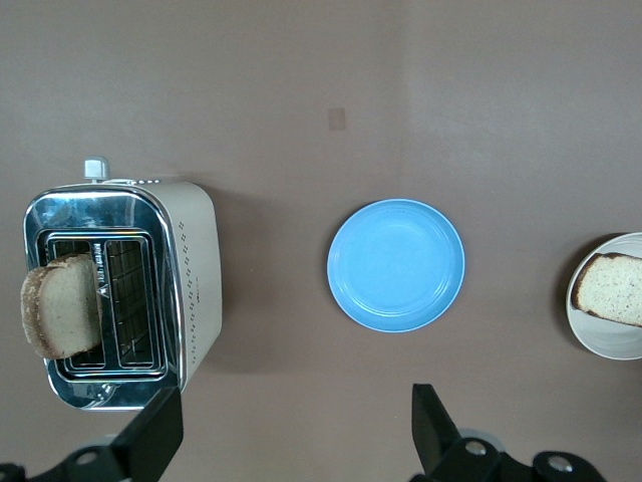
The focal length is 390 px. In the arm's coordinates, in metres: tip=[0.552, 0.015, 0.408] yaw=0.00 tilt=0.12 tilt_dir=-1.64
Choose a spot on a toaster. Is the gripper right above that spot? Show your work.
Toaster: at (147, 233)
Going straight down, the gripper lands at: (319, 230)
Error right in the image ≈ -0.168 m
Error up in the image ≈ 0.032 m
Image right, in the arm's axes = (cos(yaw), sin(yaw)) = (cos(0.00), sin(0.00)) = (1.000, 0.000)
Image up, in the arm's axes = (-sin(yaw), cos(yaw)) = (0.000, 1.000)
Move = error right × image right + error up × image up = -0.168 × (1.000, 0.000) + 0.032 × (0.000, 1.000) = (-0.168, 0.032) m
New position = tip + move = (0.552, 0.015) + (-0.168, 0.032) = (0.384, 0.047) m
Distance to move = √((-0.168)² + 0.032²) = 0.171 m
Lined up (within 0.02 m)? 0.171 ≥ 0.02, so no
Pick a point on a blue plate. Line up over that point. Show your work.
Blue plate: at (395, 260)
Going straight down, the gripper lands at: (319, 230)
Error right in the image ≈ 0.112 m
Error up in the image ≈ -0.046 m
Image right, in the arm's axes = (cos(yaw), sin(yaw)) = (cos(0.00), sin(0.00)) = (1.000, 0.000)
Image up, in the arm's axes = (-sin(yaw), cos(yaw)) = (0.000, 1.000)
Move = error right × image right + error up × image up = 0.112 × (1.000, 0.000) + (-0.046) × (0.000, 1.000) = (0.112, -0.046) m
New position = tip + move = (0.552, 0.015) + (0.112, -0.046) = (0.664, -0.031) m
Distance to move = √(0.112² + (-0.046)²) = 0.121 m
Lined up to begin with (within 0.02 m)? 0.121 ≥ 0.02, so no
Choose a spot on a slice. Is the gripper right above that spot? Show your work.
Slice: at (58, 296)
Going straight down, the gripper lands at: (319, 230)
Error right in the image ≈ -0.250 m
Error up in the image ≈ -0.024 m
Image right, in the arm's axes = (cos(yaw), sin(yaw)) = (cos(0.00), sin(0.00)) = (1.000, 0.000)
Image up, in the arm's axes = (-sin(yaw), cos(yaw)) = (0.000, 1.000)
Move = error right × image right + error up × image up = -0.250 × (1.000, 0.000) + (-0.024) × (0.000, 1.000) = (-0.250, -0.024) m
New position = tip + move = (0.552, 0.015) + (-0.250, -0.024) = (0.302, -0.009) m
Distance to move = √((-0.250)² + (-0.024)²) = 0.251 m
Lined up (within 0.02 m)? 0.251 ≥ 0.02, so no
